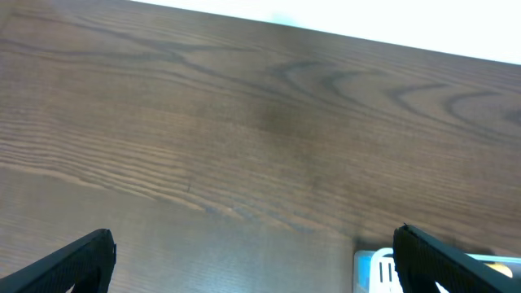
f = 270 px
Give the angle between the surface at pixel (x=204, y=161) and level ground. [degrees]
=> 0
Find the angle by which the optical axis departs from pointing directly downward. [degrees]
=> 16
